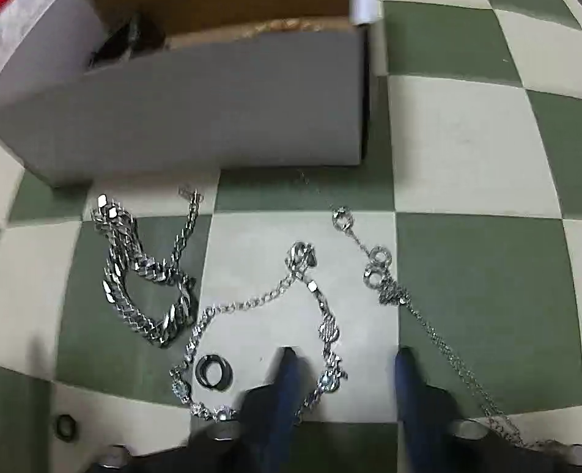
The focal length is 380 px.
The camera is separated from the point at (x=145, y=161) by 16 cm.
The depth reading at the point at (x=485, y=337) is 12 cm.
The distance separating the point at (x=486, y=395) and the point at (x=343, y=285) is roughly 7 cm.
